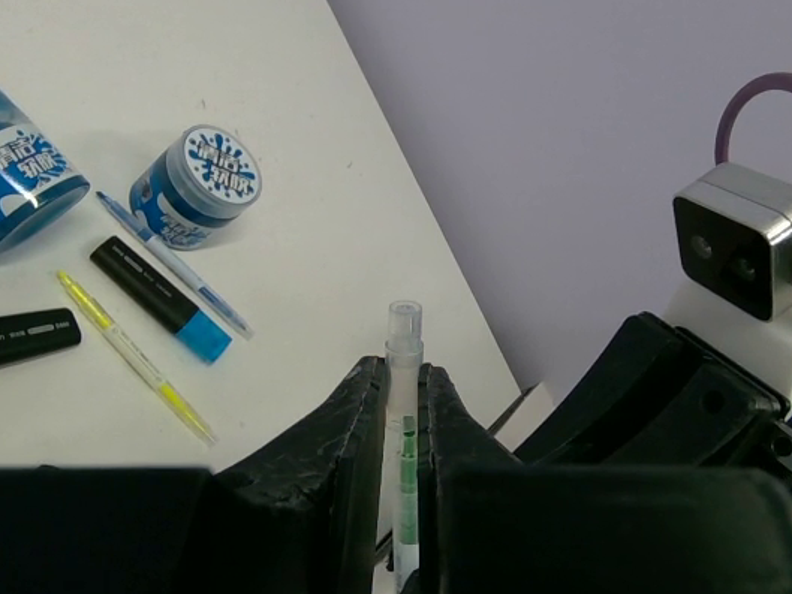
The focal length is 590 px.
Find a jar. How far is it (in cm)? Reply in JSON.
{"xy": [204, 181], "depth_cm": 38.2}
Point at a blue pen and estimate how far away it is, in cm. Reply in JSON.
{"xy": [153, 244], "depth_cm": 40.9}
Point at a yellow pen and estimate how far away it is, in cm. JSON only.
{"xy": [120, 341], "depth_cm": 36.5}
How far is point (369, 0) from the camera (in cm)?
76.9
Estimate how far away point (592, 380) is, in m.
0.21
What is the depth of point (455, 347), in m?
0.67
